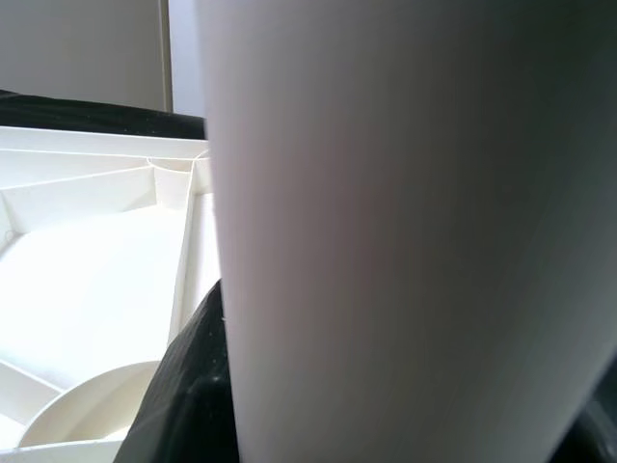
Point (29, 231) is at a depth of 0.293 metres.
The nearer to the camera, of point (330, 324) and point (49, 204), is point (330, 324).
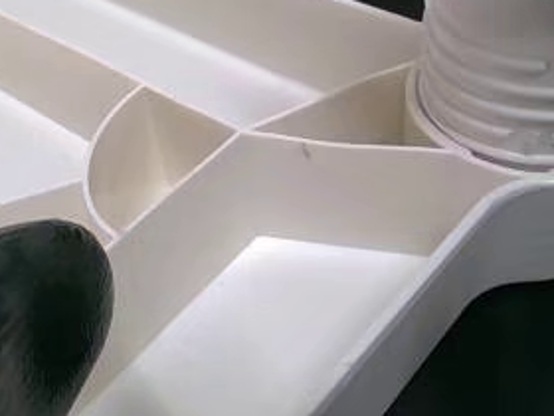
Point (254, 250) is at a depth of 0.186 metres.
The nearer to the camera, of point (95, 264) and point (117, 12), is point (95, 264).
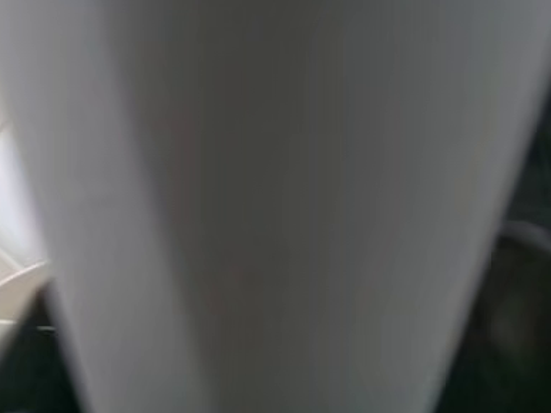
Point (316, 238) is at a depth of 0.070 metres.
